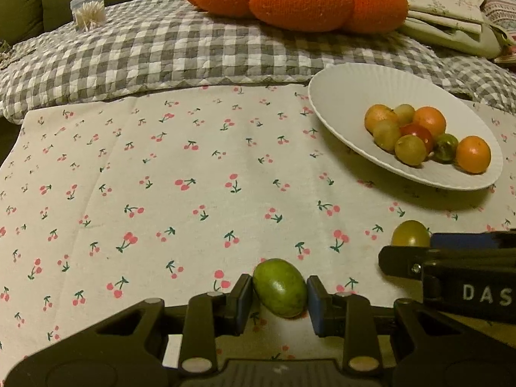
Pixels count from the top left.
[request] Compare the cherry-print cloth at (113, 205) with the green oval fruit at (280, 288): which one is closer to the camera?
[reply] The green oval fruit.
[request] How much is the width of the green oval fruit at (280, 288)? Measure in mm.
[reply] About 26 millimeters.
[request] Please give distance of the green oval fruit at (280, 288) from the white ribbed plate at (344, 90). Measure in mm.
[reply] About 230 millimeters.
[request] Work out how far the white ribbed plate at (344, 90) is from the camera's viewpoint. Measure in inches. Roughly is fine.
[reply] About 11 inches.
